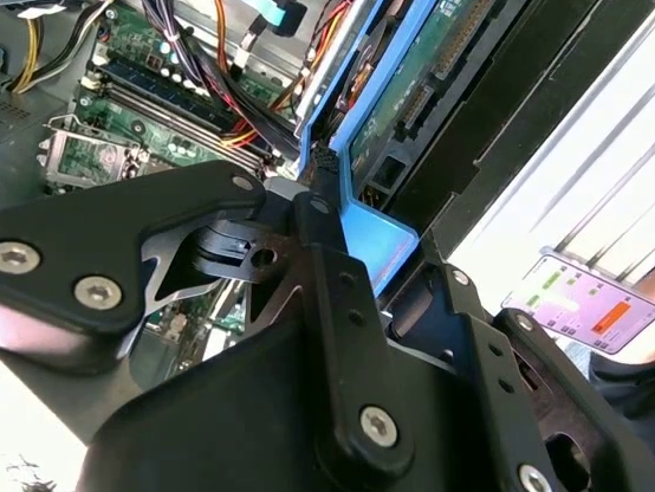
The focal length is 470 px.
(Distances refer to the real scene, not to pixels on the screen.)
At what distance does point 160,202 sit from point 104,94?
31.2 cm

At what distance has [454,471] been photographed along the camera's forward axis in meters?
0.071

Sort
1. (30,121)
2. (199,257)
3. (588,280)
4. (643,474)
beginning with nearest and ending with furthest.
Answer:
1. (643,474)
2. (199,257)
3. (30,121)
4. (588,280)

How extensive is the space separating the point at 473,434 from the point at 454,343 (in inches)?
0.97

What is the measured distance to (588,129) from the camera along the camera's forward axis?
38.7 cm

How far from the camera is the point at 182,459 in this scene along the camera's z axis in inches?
2.14

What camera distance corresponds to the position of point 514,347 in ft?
0.367

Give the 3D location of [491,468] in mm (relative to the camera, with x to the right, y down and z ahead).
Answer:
(23, 32, 68)

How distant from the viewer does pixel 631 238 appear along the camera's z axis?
443mm

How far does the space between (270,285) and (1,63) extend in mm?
374

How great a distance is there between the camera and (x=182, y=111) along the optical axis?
355 mm

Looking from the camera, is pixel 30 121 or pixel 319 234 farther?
pixel 30 121

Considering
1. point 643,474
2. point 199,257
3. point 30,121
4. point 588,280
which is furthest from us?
point 588,280

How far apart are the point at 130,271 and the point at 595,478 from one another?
3.50 inches

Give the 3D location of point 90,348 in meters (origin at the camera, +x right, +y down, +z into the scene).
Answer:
(-0.032, 0.014, 0.063)

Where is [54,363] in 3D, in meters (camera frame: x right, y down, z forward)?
(-0.037, 0.016, 0.064)

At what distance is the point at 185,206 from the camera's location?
3.61 inches

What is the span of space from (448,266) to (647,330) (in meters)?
0.489

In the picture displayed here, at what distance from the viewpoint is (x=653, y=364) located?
1.696 feet

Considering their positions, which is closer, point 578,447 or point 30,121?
point 578,447

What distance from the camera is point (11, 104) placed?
334 millimetres

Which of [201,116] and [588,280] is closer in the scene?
[201,116]

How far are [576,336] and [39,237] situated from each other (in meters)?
0.539
